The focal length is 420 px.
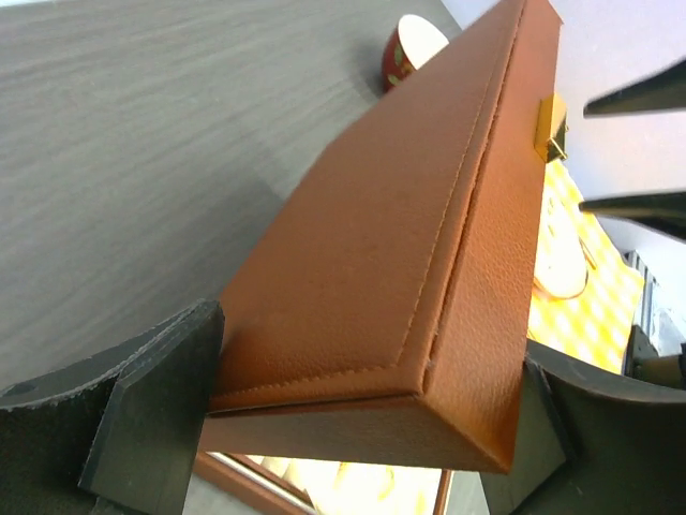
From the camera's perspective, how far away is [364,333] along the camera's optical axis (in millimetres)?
92

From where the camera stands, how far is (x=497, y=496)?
104 millimetres

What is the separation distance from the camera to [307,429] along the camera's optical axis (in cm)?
10.4

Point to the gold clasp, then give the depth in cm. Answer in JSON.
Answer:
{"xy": [549, 122], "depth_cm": 14.1}

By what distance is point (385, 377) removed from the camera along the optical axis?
0.252ft

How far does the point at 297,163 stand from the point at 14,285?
0.23 metres

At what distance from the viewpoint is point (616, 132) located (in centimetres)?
71.9

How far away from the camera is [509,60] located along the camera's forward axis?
6.06 inches

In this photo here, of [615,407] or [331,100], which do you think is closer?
[615,407]

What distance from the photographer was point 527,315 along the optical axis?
9.7cm

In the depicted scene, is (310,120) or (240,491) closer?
(240,491)

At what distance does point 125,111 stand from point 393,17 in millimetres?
442

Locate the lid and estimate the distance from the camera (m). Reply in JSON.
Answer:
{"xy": [407, 237], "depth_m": 0.108}

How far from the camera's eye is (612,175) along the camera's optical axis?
760 mm

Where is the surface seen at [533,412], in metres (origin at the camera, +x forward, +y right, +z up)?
(0.085, 0.039, -0.031)

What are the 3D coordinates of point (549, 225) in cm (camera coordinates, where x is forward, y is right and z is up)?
(62.1, 30.4, 5.0)

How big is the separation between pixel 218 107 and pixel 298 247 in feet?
0.78

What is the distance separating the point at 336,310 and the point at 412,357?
3.6 cm

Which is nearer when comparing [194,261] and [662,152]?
[194,261]
